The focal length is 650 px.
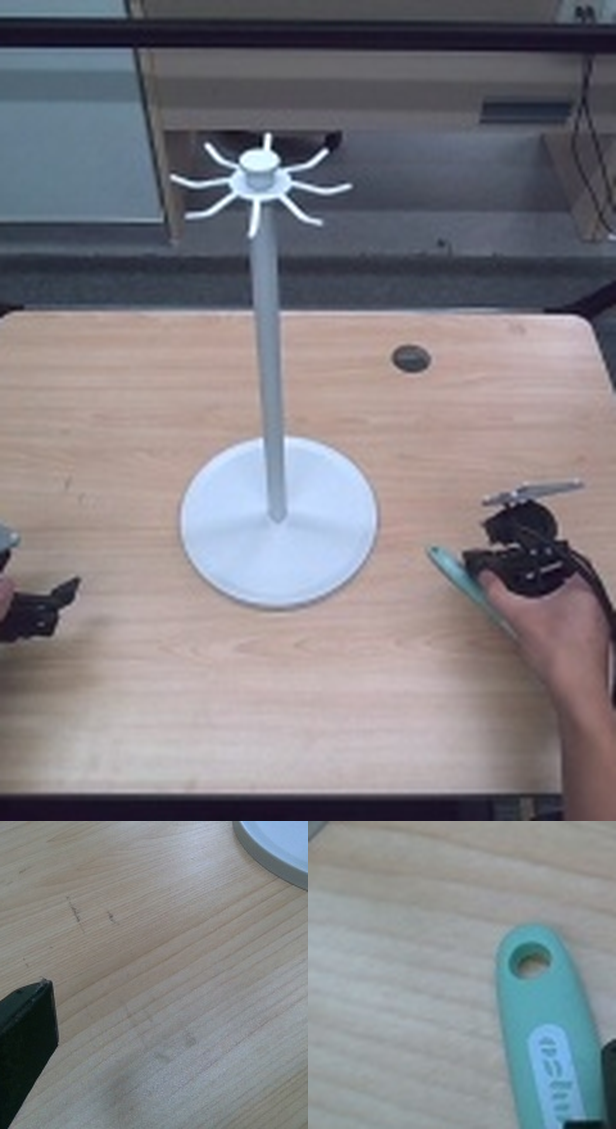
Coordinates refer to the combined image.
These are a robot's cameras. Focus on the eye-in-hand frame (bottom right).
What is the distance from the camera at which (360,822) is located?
15.7 centimetres

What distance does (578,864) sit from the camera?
0.14m

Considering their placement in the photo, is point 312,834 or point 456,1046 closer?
point 456,1046

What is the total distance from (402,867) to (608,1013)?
0.06 metres

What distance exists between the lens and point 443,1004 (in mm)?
132

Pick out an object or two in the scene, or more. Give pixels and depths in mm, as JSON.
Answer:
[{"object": "mint-green utensil handle", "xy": [542, 1037], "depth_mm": 117}]

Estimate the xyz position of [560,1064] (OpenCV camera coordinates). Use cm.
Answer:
(1.6, 1.5, 10.7)

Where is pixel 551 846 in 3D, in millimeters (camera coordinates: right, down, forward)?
(19, -27, 139)

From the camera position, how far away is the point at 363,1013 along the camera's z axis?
13.7 cm

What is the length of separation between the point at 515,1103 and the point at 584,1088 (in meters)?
0.03

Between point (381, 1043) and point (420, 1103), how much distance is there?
0.01 metres

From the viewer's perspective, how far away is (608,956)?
4.92 inches

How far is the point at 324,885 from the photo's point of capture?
15.3cm

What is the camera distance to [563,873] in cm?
13.5

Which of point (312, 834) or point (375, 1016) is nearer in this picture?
point (375, 1016)

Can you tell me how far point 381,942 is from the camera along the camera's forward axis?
0.14 m

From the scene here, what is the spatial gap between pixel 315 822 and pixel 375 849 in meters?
0.01
